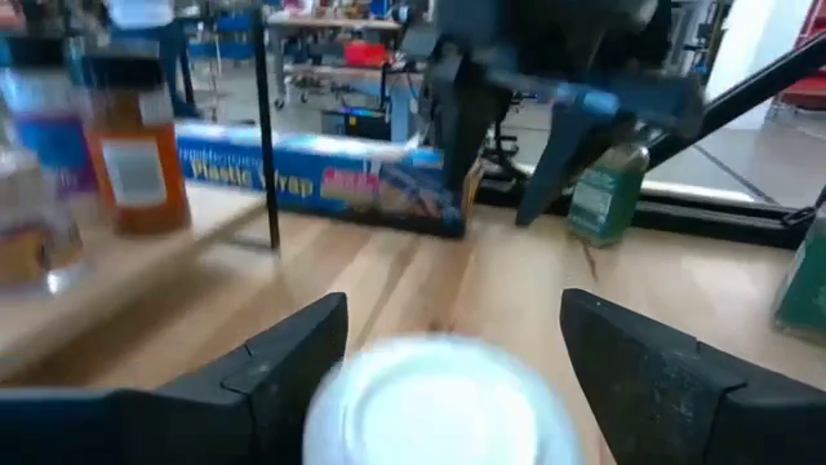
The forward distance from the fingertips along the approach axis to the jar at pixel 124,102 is 5 in.
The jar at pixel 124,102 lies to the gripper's left.
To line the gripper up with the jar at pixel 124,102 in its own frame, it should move 6 in to the left and 2 in up.
